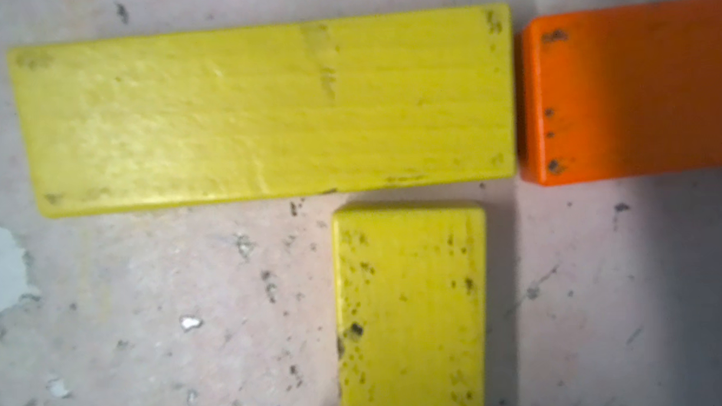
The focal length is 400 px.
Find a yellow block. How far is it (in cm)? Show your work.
Location: (365, 103)
Edge pixels: (23, 134), (512, 89)
Apparent size = √((512 - 23)² + (134 - 89)²) = 491 px
True size ≈ 9.0 cm
Depth = focal length × true size / apparent size = 400 × 9.0 / 491 = 7.3 cm
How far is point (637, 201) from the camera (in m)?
0.090
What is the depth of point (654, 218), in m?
0.091
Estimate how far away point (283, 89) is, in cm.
7.2
